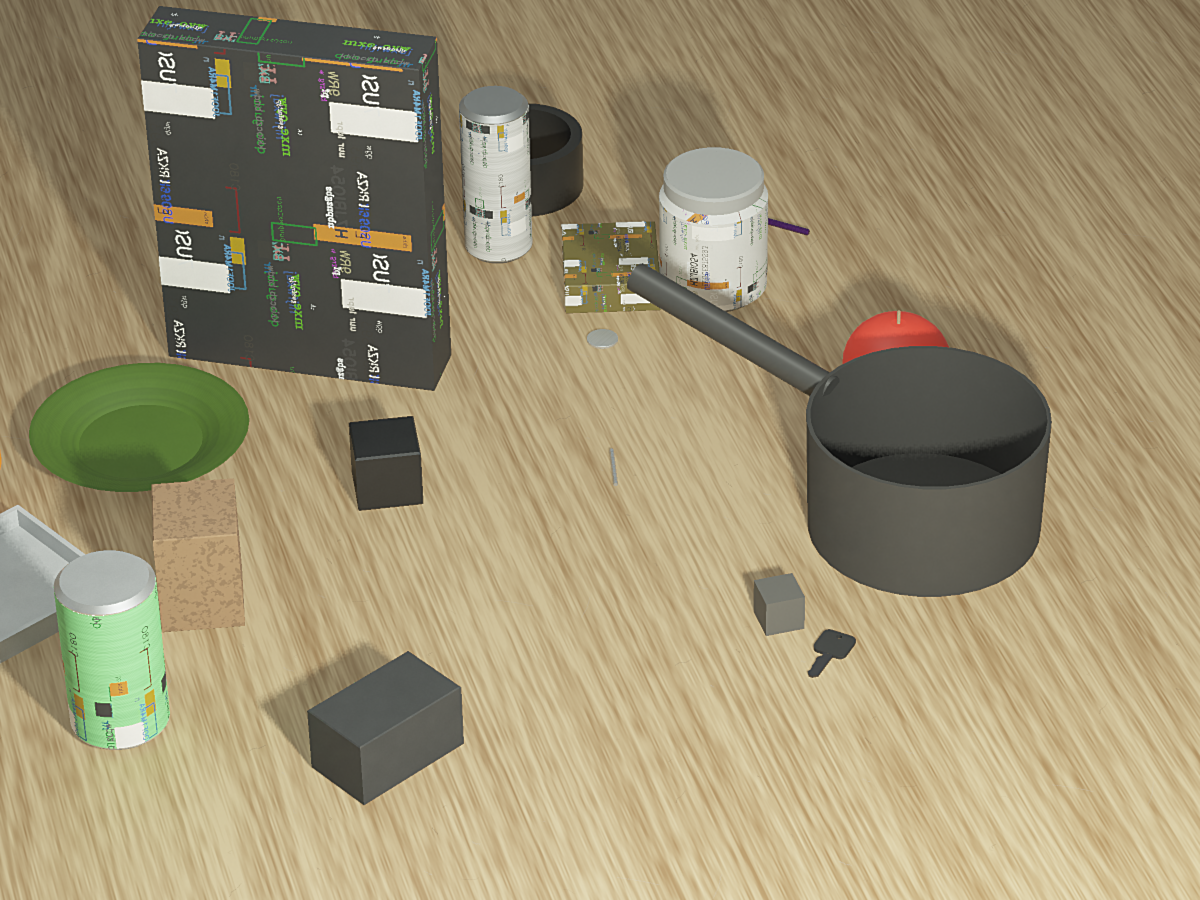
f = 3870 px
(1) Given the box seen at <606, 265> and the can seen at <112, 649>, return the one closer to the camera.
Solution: can
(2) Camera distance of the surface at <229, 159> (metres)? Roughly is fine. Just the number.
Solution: 2.8
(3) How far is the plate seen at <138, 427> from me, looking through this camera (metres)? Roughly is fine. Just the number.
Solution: 2.8
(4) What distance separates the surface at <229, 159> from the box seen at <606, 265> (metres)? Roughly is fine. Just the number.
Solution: 0.3
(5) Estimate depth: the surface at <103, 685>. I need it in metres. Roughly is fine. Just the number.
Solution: 2.5
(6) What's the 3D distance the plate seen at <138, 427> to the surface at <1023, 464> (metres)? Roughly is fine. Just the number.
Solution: 0.7
